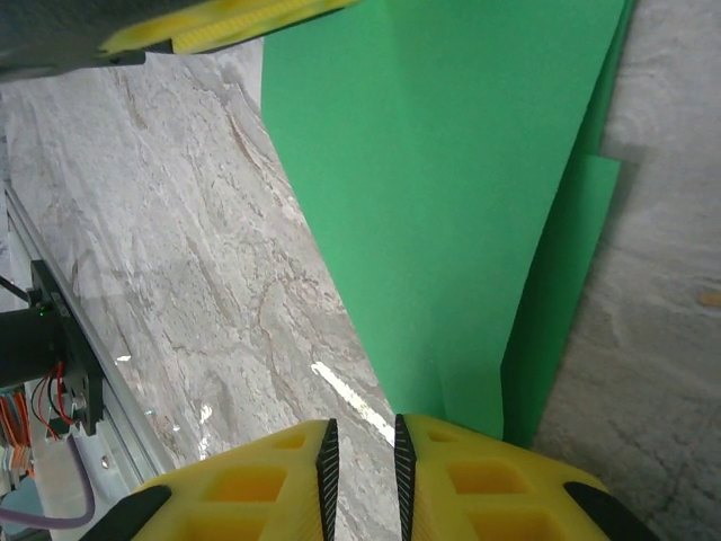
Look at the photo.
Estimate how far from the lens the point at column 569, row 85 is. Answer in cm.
That's 6.8 cm.

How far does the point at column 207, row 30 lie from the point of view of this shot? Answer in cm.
7.4 cm from the camera.

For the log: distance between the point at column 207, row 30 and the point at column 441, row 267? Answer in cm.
Roughly 6.1 cm.

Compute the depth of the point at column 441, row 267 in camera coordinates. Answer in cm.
Depth: 9.0 cm.

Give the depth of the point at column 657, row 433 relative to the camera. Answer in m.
Depth: 0.067 m.

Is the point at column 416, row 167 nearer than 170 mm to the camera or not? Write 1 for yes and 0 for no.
1

